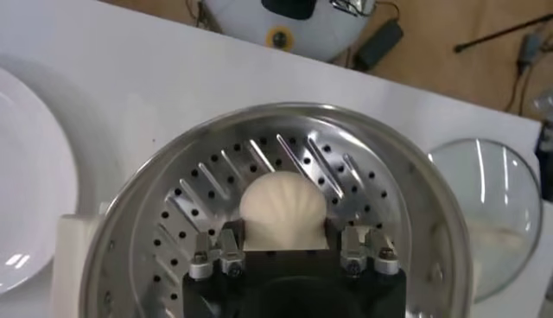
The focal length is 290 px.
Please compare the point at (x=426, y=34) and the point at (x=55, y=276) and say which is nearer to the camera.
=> the point at (x=55, y=276)
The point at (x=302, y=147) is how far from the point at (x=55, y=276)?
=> 22 cm
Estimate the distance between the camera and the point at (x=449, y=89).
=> 133 cm
